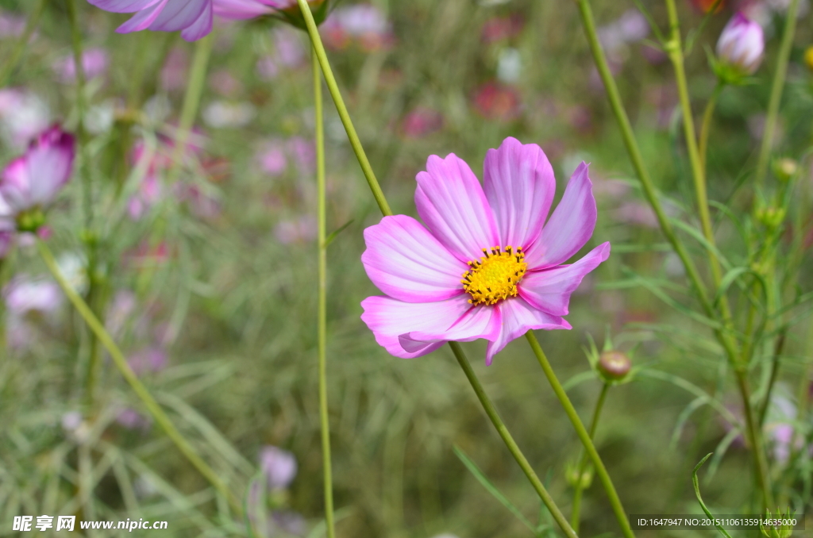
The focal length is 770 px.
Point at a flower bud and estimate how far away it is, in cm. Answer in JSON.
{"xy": [741, 44], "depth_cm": 25.6}
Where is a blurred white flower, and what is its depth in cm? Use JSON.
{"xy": [229, 113], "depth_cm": 75.7}
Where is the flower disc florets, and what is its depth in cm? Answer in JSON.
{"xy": [495, 275], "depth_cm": 20.6}
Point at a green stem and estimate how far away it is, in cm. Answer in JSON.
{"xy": [136, 381], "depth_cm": 29.1}
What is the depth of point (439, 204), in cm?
20.4
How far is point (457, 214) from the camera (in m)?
0.207
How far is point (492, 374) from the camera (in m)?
0.556
